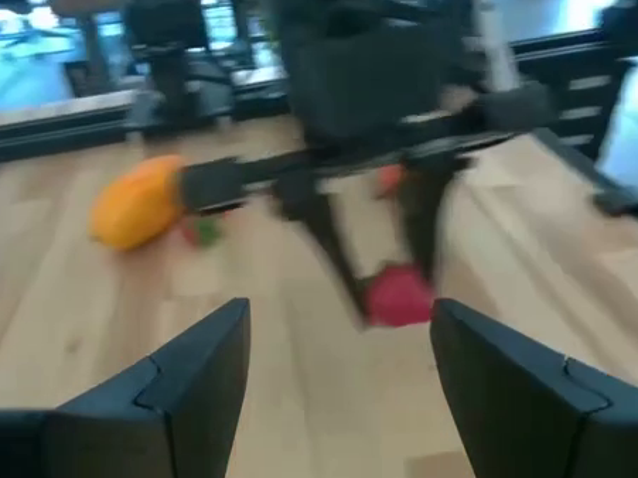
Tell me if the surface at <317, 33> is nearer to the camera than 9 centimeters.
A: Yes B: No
B
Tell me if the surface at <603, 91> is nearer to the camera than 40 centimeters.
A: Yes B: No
B
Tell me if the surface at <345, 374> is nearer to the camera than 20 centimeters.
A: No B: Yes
A
